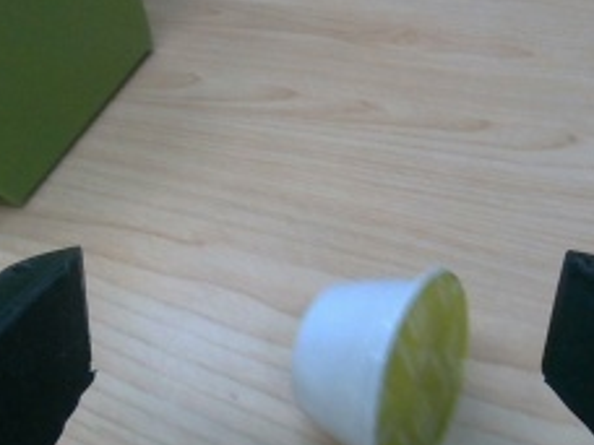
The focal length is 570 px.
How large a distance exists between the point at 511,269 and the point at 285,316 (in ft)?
0.250

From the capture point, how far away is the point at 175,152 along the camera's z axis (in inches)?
9.36

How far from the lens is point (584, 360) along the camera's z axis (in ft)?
0.282

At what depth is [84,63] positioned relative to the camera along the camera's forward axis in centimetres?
23.9

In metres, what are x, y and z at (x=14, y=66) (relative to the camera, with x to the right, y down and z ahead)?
(-0.102, -0.056, 0.201)

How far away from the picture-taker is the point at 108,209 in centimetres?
21.6

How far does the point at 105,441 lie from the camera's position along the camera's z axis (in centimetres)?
15.4

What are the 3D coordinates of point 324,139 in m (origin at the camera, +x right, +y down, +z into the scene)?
(0.011, -0.034, 0.240)

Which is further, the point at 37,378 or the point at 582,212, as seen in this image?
the point at 582,212

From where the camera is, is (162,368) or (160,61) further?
(160,61)

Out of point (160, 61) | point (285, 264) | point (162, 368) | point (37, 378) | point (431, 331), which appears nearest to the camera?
point (37, 378)

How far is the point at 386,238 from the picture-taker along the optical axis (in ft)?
0.660

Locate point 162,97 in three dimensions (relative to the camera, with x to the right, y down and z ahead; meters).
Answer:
(-0.063, -0.058, 0.265)

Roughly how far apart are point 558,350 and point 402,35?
231mm

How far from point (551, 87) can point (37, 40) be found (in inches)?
8.35

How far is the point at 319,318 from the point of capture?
13.5cm

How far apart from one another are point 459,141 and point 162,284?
13.0cm

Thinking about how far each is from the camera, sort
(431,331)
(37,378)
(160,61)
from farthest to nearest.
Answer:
(160,61) → (431,331) → (37,378)

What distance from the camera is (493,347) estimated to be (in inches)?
6.71

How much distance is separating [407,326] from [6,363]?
0.269 ft

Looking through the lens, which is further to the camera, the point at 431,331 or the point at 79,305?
the point at 431,331

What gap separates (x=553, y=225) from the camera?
0.202 meters
